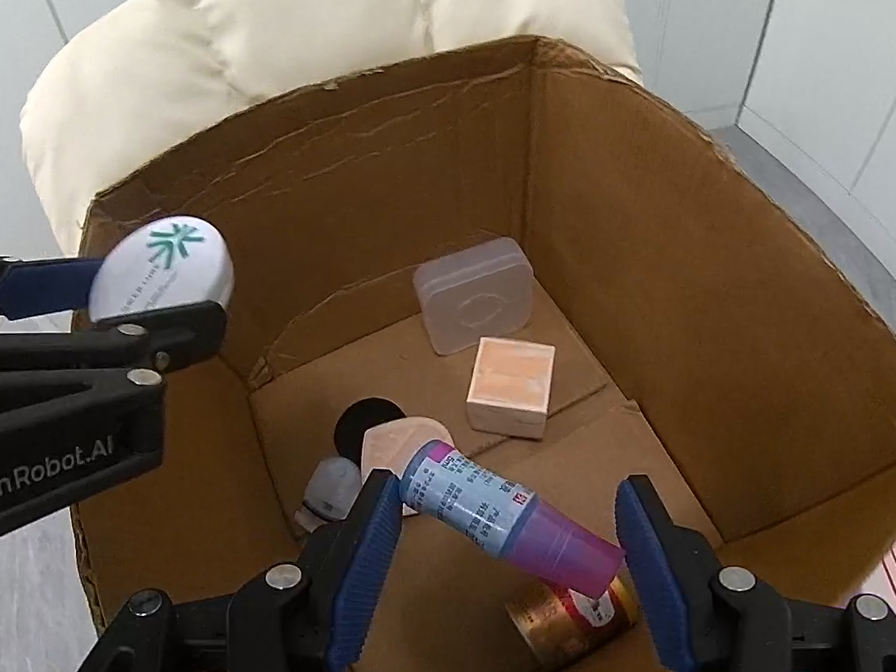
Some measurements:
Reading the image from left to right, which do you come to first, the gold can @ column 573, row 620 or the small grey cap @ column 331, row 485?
the small grey cap
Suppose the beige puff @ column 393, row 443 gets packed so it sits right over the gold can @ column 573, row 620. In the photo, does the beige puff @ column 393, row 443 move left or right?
right
